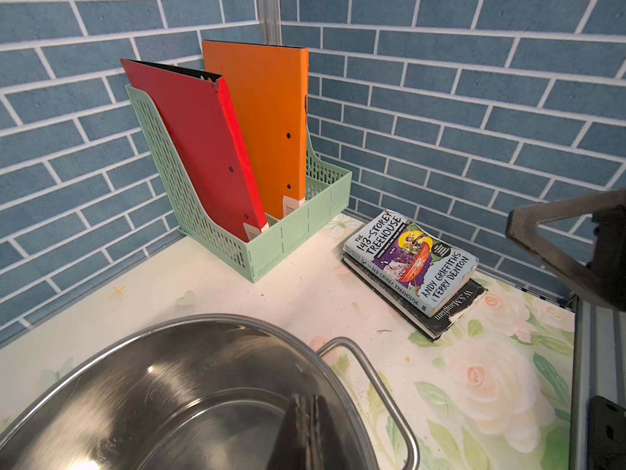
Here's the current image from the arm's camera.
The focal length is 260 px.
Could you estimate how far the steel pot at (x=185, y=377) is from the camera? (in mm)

about 263 mm

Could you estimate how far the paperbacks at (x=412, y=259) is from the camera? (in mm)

about 471 mm

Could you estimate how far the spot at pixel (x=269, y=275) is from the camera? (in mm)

about 505 mm

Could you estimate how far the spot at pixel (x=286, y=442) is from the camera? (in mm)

about 68 mm

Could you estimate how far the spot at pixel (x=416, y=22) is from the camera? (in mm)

about 456 mm

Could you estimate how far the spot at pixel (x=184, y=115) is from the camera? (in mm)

about 375 mm

